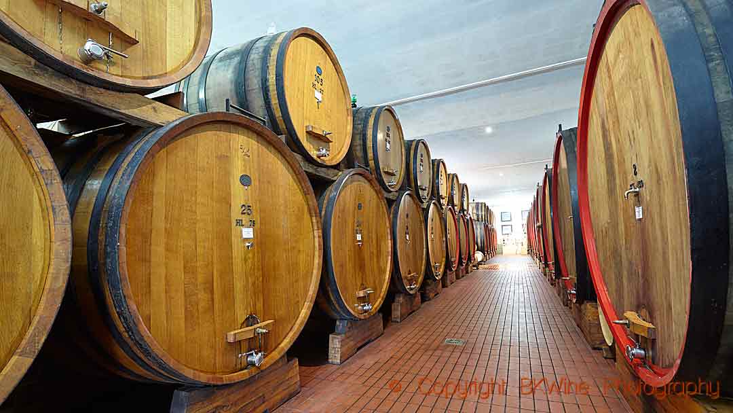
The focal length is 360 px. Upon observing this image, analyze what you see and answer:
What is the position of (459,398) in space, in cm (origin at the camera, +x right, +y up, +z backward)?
(55, -112, -213)

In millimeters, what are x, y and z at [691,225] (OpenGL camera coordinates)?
(864, -50, -969)

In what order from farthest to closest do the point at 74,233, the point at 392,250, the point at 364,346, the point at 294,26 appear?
the point at 294,26
the point at 392,250
the point at 364,346
the point at 74,233

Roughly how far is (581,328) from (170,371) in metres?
3.30

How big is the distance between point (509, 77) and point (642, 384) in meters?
5.62

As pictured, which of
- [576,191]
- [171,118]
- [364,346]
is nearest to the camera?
[171,118]

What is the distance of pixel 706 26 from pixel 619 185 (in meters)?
0.80

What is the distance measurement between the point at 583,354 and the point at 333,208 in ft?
7.27

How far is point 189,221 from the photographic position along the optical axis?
5.24ft

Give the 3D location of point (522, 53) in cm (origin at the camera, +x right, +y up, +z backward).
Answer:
(238, 234, -556)

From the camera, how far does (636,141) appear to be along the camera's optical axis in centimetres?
145

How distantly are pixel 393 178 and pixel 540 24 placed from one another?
289cm

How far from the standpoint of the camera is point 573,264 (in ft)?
10.9

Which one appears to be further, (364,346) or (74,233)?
(364,346)

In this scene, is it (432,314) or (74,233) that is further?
(432,314)

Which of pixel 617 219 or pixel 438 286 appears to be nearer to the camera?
pixel 617 219

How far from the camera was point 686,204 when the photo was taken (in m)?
1.07

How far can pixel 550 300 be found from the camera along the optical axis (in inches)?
199

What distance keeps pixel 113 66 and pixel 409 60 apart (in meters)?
5.02

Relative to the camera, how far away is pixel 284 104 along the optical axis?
2.38m

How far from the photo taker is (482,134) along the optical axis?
10.2 metres

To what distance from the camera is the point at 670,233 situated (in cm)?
120

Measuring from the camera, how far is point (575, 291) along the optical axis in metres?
3.10
